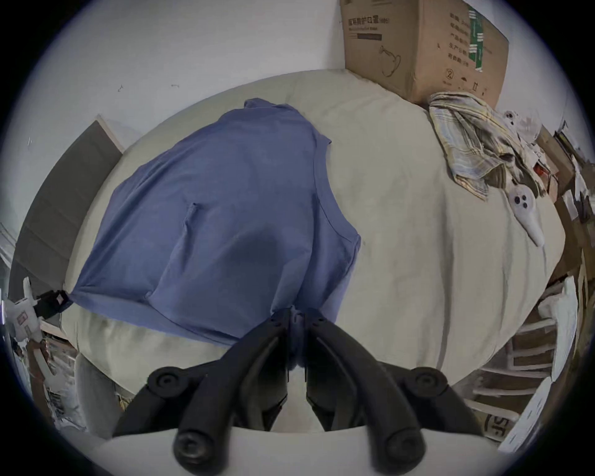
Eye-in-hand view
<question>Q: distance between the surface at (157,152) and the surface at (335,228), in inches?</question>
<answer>23.7 in</answer>
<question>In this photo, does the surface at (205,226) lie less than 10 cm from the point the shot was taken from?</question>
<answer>no</answer>
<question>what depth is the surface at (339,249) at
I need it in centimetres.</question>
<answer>17.2 cm</answer>
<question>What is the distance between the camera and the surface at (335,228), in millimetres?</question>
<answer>182 mm</answer>
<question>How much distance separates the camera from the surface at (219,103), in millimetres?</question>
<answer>520 mm</answer>
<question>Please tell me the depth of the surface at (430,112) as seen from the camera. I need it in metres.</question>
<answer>0.291 m</answer>
